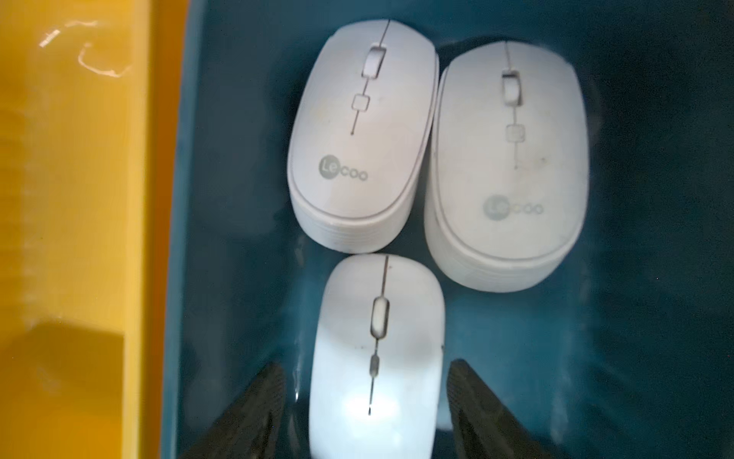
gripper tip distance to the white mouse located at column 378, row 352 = 0.013 m.
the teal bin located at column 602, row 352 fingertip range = 0.100 m.
